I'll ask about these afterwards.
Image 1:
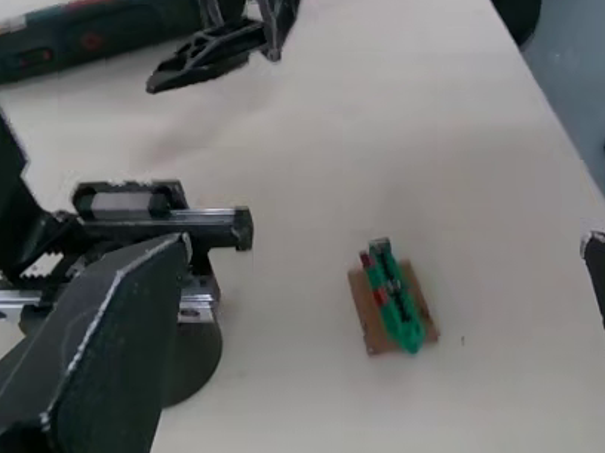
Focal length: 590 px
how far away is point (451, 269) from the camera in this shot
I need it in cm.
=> 24.4 cm
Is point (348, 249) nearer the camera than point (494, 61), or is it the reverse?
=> point (348, 249)
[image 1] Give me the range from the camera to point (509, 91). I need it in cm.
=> 32.2 cm
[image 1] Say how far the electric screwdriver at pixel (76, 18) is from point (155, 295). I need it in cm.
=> 31.3 cm
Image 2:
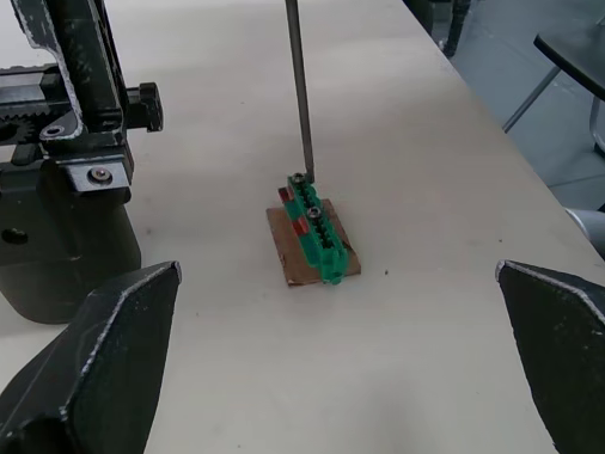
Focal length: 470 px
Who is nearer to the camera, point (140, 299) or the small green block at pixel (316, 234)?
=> point (140, 299)
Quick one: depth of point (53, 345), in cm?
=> 6.6 cm
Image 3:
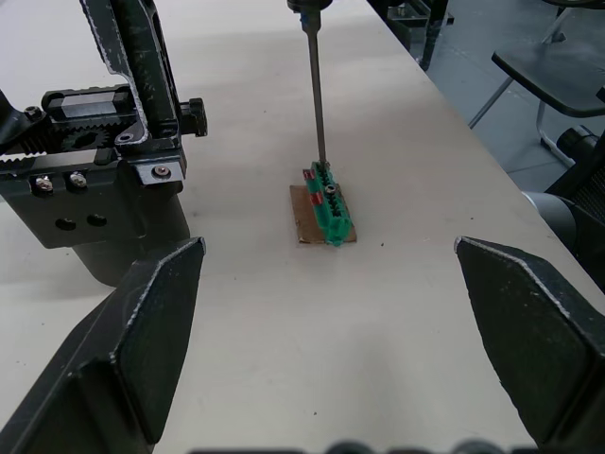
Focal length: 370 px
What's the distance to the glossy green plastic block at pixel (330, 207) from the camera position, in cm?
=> 17.0 cm
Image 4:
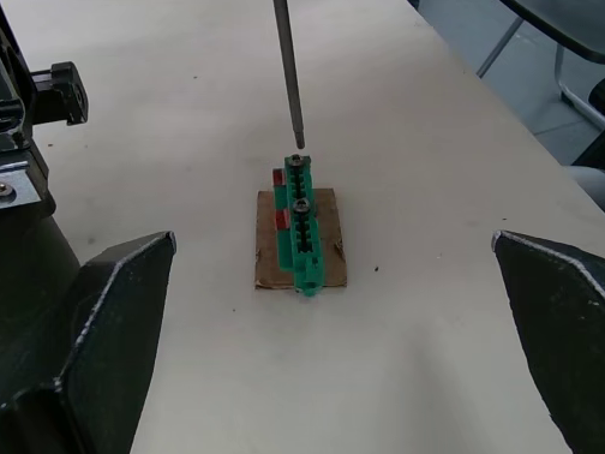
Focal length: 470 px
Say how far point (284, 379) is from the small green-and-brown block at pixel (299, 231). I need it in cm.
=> 4.3 cm
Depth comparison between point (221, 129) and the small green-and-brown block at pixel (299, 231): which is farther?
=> point (221, 129)
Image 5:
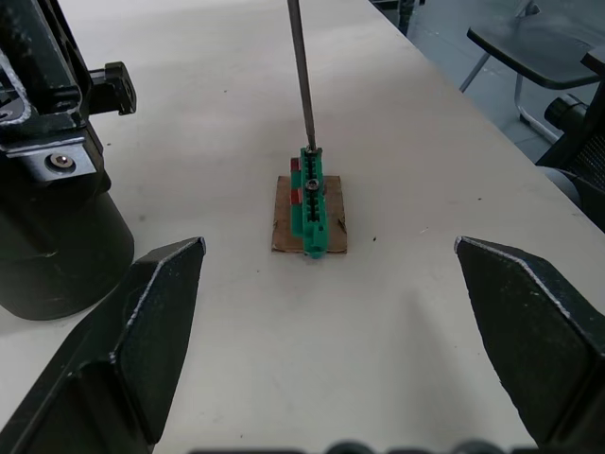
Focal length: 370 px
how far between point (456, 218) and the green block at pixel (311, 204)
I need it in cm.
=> 5.8 cm
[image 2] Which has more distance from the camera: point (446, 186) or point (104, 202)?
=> point (446, 186)
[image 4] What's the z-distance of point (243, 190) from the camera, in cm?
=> 17.0 cm
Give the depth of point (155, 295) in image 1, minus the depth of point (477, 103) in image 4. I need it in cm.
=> -11.5 cm
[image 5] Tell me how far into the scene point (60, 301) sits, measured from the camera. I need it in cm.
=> 11.7 cm
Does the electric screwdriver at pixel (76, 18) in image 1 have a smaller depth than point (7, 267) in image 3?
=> no
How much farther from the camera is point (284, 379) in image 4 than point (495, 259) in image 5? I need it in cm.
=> 4.2 cm
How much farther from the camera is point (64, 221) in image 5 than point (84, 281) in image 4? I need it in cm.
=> 2.7 cm
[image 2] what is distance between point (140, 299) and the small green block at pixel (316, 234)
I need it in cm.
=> 9.4 cm
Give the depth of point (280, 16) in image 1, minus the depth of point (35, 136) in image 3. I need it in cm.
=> 13.0 cm
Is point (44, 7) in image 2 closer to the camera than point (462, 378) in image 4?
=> yes
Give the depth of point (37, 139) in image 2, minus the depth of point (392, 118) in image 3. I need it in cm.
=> -11.4 cm
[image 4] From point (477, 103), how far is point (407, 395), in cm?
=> 13.6 cm
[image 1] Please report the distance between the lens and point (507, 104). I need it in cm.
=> 31.4 cm
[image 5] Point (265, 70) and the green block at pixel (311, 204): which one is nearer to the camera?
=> the green block at pixel (311, 204)
